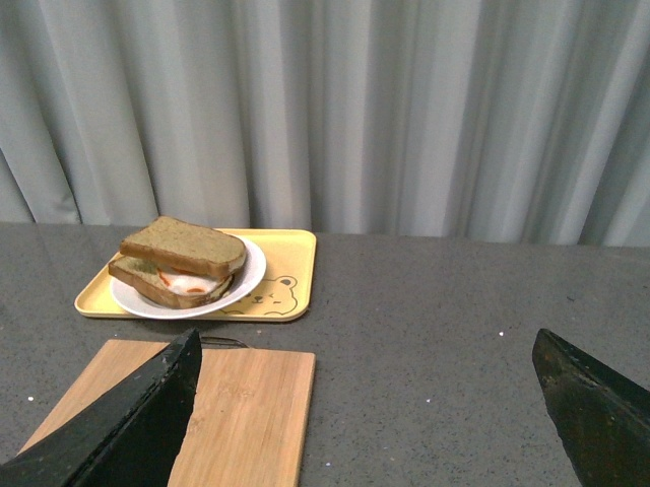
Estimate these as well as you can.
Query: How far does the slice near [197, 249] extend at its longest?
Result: roughly 147 mm
